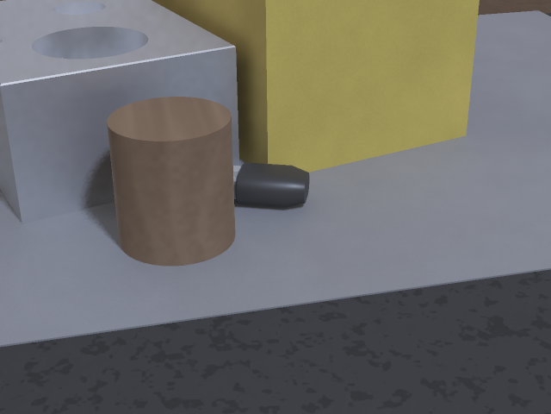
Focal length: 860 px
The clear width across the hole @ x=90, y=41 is 0.04 m.
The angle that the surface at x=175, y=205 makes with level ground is 90 degrees.
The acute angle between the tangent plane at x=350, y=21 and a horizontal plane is 90 degrees.
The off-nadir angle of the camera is 63 degrees.
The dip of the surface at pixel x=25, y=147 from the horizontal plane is 90 degrees.
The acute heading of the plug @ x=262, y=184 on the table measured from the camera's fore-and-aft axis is 80 degrees.
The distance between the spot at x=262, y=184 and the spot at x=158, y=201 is 0.05 m.
